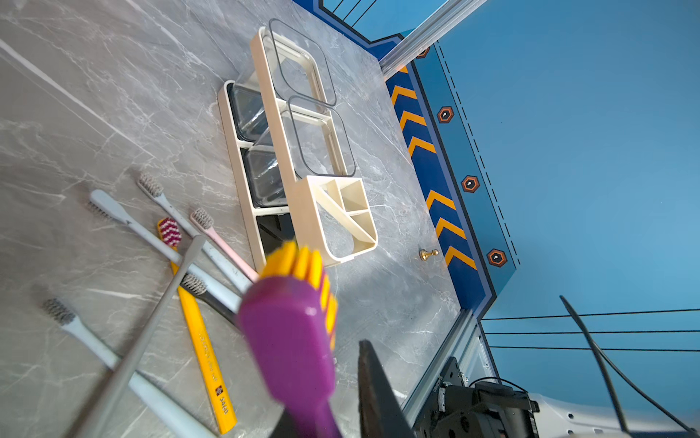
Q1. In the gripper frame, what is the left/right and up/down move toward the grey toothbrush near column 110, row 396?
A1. left: 0.161m, then down: 0.094m

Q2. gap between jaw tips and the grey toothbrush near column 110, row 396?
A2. roughly 0.190m

